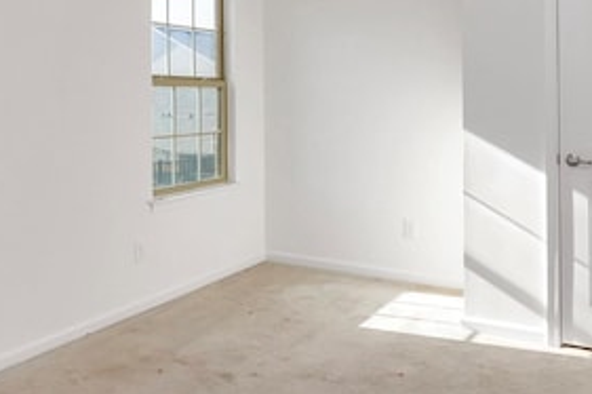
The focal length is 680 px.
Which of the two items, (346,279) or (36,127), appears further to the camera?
(346,279)

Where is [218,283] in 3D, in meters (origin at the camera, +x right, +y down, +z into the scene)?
(-0.54, 0.57, 4.80)

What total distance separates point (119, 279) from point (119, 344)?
0.47m

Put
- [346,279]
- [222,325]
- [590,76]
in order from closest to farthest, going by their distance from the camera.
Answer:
[590,76]
[222,325]
[346,279]

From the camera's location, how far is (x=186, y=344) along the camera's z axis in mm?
3645

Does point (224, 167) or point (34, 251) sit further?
point (224, 167)

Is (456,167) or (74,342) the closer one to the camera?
(74,342)

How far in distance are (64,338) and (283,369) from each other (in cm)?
119

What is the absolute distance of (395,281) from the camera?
4.88 metres

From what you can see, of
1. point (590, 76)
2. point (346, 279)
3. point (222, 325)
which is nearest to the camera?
point (590, 76)

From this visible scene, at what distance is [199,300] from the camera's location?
4.41 meters

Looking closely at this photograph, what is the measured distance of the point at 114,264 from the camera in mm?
3967

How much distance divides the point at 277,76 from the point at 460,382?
9.29ft

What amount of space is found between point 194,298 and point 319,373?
1.42 meters

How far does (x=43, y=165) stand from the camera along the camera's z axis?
136 inches

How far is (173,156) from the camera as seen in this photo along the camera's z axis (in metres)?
4.57

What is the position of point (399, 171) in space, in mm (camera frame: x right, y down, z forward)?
(728, -192, 4834)

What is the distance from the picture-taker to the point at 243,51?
502 centimetres

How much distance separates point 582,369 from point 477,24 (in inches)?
69.7

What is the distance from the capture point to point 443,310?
13.8 ft

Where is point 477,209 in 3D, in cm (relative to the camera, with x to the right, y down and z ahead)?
(98, 6, 372)

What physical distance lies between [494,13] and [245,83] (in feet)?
6.91

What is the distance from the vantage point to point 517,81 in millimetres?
3499
